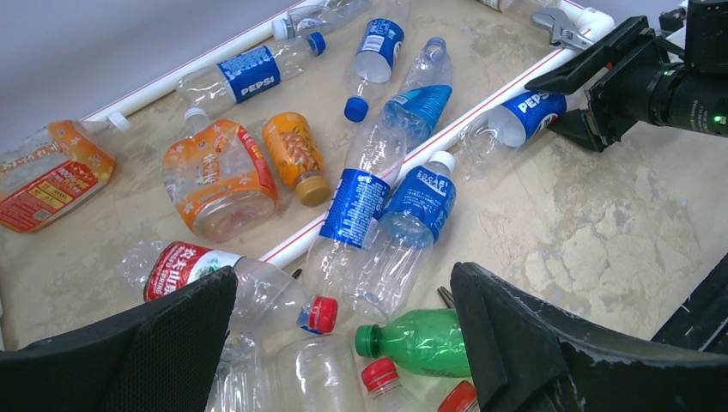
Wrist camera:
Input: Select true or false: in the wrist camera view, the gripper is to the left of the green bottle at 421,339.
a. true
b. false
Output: a. true
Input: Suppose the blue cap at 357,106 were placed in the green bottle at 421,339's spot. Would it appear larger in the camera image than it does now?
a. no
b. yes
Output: b. yes
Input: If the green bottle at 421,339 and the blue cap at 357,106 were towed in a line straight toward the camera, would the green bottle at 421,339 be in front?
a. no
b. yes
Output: b. yes
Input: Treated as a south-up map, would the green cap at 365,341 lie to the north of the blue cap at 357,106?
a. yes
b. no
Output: a. yes
